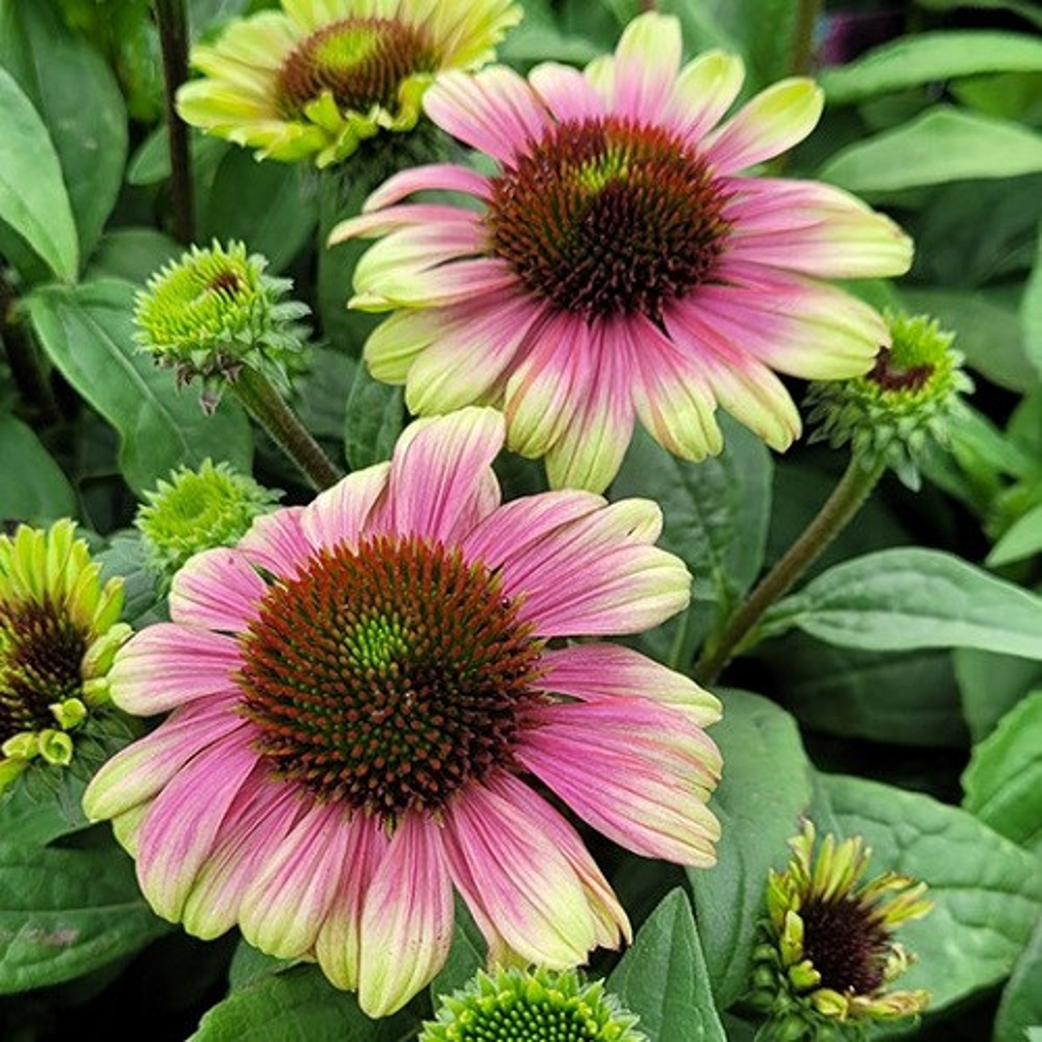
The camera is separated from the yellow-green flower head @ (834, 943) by 0.349 metres.
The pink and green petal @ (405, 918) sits 0.312 metres from the camera.
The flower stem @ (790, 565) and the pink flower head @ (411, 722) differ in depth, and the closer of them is the pink flower head.
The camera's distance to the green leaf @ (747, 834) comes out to 0.366 metres.
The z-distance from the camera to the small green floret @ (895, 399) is 0.367 metres.
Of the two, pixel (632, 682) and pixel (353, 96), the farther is pixel (353, 96).
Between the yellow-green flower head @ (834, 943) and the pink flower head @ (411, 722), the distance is 0.079 metres.
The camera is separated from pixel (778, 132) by 0.389 metres.
